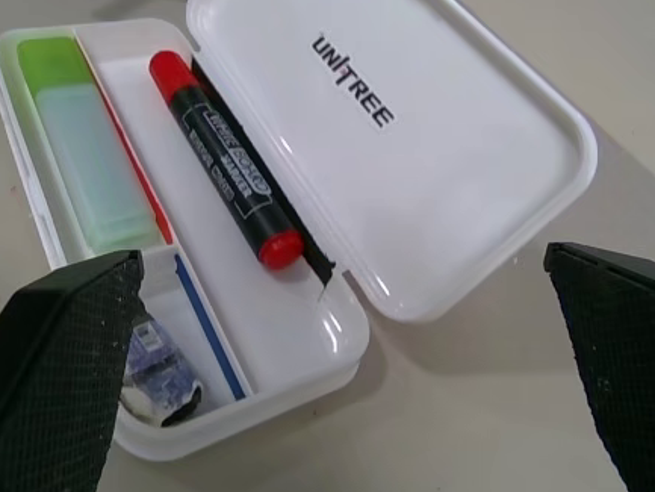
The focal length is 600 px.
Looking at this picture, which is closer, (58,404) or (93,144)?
(58,404)

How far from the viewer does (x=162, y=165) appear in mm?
263

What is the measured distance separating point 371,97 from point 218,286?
9.1 centimetres

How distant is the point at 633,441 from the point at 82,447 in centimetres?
7.1

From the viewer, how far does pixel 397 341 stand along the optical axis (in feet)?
0.747

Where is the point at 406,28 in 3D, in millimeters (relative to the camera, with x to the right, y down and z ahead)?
(28, -78, 211)

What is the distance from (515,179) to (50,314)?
0.149m

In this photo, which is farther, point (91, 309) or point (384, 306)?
point (384, 306)

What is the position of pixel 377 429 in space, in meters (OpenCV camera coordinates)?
(0.016, 0.061, 0.202)

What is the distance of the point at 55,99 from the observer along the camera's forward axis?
0.779ft

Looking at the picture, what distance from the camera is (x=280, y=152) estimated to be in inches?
9.60

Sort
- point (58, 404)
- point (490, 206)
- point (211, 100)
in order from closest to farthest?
point (58, 404)
point (490, 206)
point (211, 100)

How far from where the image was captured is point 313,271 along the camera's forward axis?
0.230m

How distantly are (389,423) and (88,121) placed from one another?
0.165m

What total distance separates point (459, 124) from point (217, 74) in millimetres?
121

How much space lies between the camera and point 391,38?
214 millimetres

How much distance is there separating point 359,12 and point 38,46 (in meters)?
0.141

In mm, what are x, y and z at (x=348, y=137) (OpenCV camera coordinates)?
(8, -41, 225)

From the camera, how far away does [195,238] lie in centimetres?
24.0

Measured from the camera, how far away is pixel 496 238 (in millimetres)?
188

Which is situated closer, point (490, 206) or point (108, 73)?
point (490, 206)

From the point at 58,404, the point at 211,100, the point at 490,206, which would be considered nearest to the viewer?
the point at 58,404

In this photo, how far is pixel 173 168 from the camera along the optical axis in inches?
10.40
